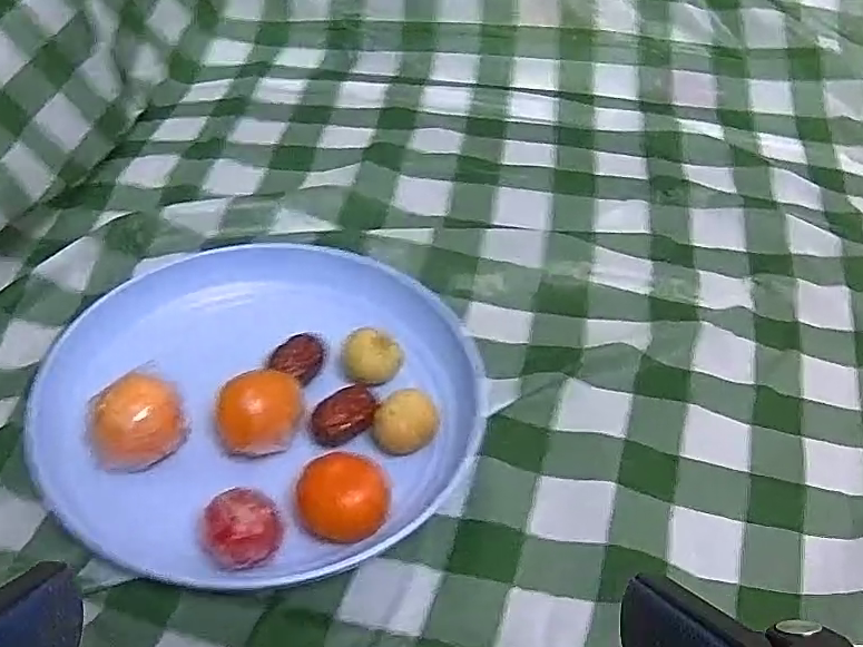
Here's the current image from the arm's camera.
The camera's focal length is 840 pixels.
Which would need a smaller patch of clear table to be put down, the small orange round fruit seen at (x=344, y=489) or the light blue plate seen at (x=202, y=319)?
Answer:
the small orange round fruit
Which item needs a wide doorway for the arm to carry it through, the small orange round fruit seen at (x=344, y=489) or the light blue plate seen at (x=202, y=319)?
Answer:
the light blue plate
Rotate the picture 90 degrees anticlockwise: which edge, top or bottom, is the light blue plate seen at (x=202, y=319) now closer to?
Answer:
bottom
